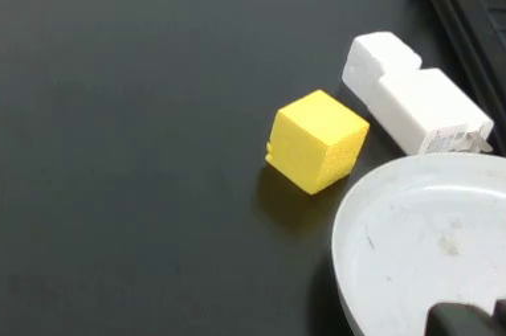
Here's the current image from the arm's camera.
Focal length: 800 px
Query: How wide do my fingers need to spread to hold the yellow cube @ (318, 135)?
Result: Approx. 2.1 in.
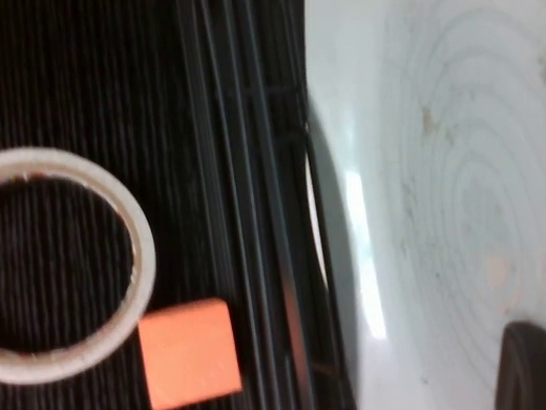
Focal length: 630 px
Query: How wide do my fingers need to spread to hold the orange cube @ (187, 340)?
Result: Approx. 1.4 in.
